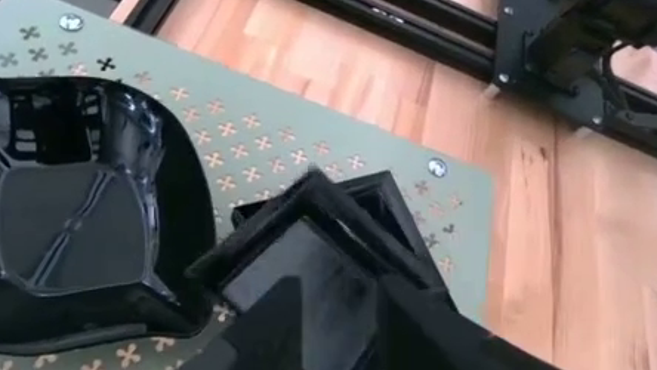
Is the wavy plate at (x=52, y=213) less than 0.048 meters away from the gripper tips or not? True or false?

False

